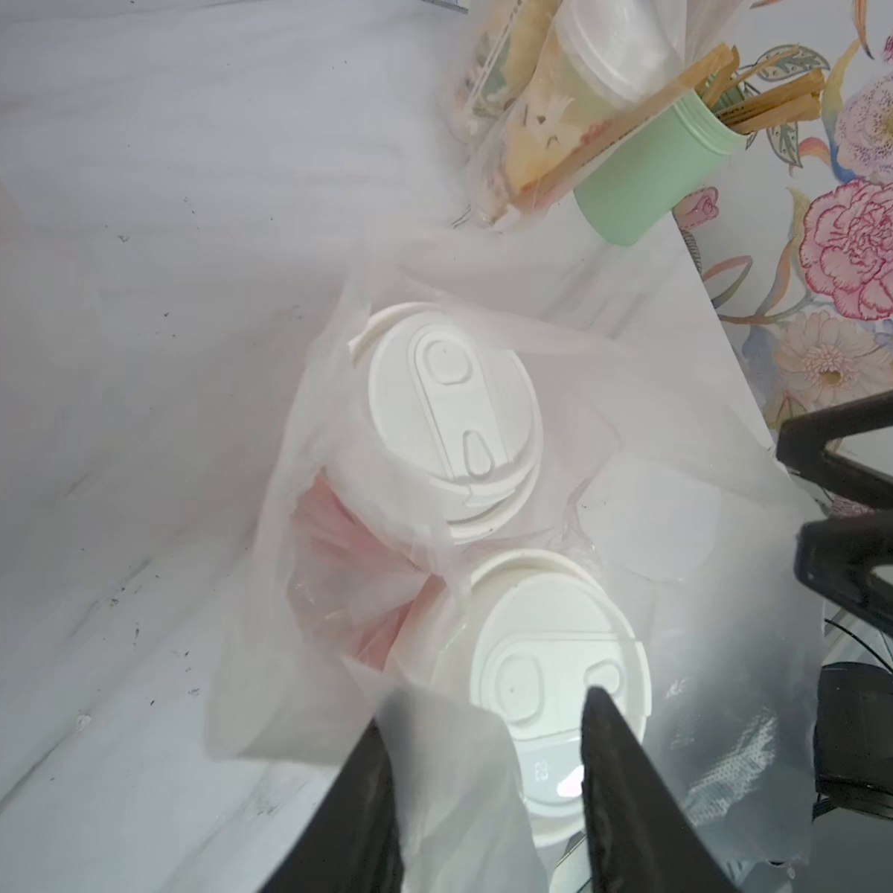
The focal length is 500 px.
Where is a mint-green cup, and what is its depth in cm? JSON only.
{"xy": [663, 162], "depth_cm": 48.7}
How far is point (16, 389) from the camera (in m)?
0.26
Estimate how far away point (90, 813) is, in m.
0.23
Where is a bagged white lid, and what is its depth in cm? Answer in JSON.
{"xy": [613, 39], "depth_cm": 32.5}
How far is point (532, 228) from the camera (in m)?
0.51
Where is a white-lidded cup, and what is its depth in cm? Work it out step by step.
Location: (455, 411)
Edge pixels: (383, 309), (525, 501)
Size in pixels = √((525 − 383)² + (501 − 309)²) = 239 px
Real size ≈ 8.1 cm
Depth = focal length × real size ÷ size in pixels = 500 × 8.1 ÷ 239 = 16.9 cm
